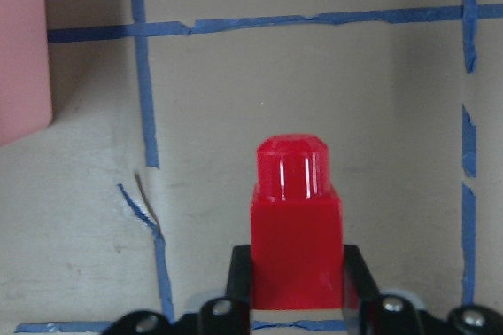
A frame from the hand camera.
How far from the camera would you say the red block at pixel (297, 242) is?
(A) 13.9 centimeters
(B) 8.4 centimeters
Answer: A
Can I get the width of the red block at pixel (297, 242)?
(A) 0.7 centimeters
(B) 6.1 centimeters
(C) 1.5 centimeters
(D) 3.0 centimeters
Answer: D
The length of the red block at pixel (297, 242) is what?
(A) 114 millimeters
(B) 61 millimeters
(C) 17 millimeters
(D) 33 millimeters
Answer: B
